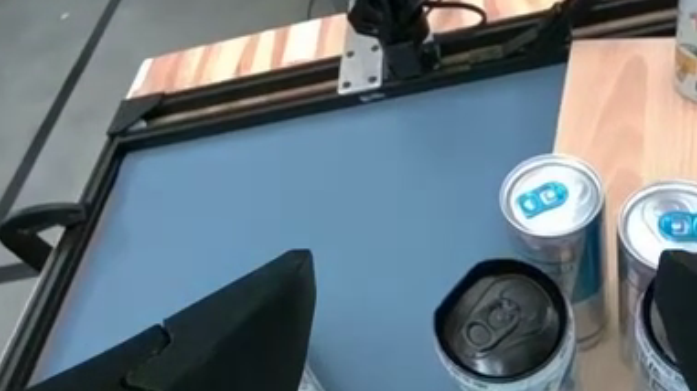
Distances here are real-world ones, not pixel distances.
> What's the as-the-crow-flies distance from pixel (x=593, y=265) to pixel (x=10, y=386)? Round it. Reply in plain English.
The 3D distance between pixel (x=593, y=265) and pixel (x=10, y=386) comes to 52 cm.
> distance from camera to pixel (x=503, y=269)? Round it. Reply in plain English.
Measured from the camera, pixel (x=503, y=269) is 25 cm away.
> Please report the distance between the lens and pixel (x=593, y=265). Round it. Reply in plain English.
Pixel (x=593, y=265) is at a depth of 30 cm.
> Which is further into the scene, pixel (x=524, y=331) or pixel (x=579, y=130)? Reply in plain English.
For pixel (x=524, y=331) versus pixel (x=579, y=130), the deeper object is pixel (x=579, y=130).
> depth from camera for pixel (x=557, y=251)
Round it. Reply in plain English.
In this image, the depth of pixel (x=557, y=251) is roughly 28 cm.
> Pixel (x=503, y=269) and pixel (x=524, y=331): distance? Round it. Reply in plain English.
Pixel (x=503, y=269) and pixel (x=524, y=331) sit about 3 cm from each other.
> In this picture, how far from the camera is pixel (x=191, y=311)? Round it. Reply in plain English.
Along the camera's viewing axis, pixel (x=191, y=311) is 8 cm out.
> Between pixel (x=557, y=251) and pixel (x=579, y=130), how far is it? Round it. Reply in plain English.
distance from pixel (x=579, y=130) to pixel (x=557, y=251) is roughly 24 cm
